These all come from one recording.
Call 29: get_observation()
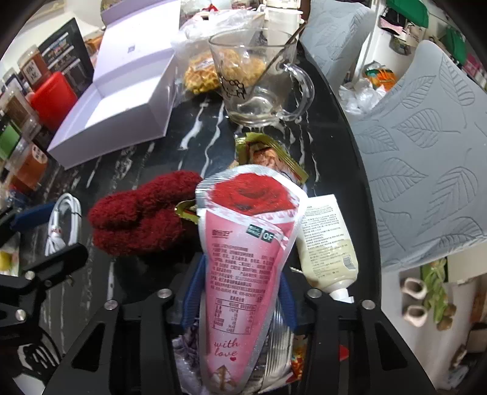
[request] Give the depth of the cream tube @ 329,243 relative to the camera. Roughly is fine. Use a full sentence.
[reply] The cream tube @ 329,243 is at a depth of 14 cm.
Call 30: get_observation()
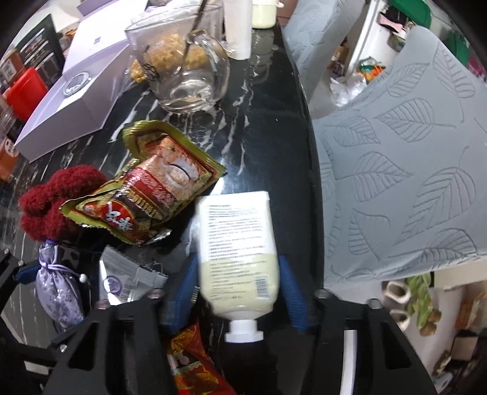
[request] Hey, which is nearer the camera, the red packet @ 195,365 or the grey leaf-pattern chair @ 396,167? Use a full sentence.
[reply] From the camera's viewpoint, the closer of the red packet @ 195,365 and the grey leaf-pattern chair @ 396,167 is the red packet.
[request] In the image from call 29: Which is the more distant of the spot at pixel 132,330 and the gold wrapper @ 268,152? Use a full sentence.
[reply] Of the spot at pixel 132,330 and the gold wrapper @ 268,152, the one with the larger depth is the gold wrapper @ 268,152.
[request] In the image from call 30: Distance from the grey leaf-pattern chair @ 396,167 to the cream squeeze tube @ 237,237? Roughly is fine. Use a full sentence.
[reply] The segment joining the cream squeeze tube @ 237,237 and the grey leaf-pattern chair @ 396,167 has a length of 30 cm.
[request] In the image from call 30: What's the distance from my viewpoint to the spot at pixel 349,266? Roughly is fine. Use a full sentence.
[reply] The depth of the spot at pixel 349,266 is 29 cm.
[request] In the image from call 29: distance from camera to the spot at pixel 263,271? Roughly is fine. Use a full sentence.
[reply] From the lens, the spot at pixel 263,271 is about 10 cm away.
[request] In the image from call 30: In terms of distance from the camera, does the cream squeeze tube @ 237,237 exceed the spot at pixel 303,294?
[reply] Yes
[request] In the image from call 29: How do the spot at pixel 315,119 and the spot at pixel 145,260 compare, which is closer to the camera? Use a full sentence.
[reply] Weighing the spot at pixel 315,119 against the spot at pixel 145,260 for camera distance, the nearer is the spot at pixel 145,260.
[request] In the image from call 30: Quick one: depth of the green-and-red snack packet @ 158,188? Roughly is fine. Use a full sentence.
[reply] Measured from the camera, the green-and-red snack packet @ 158,188 is 10 cm away.
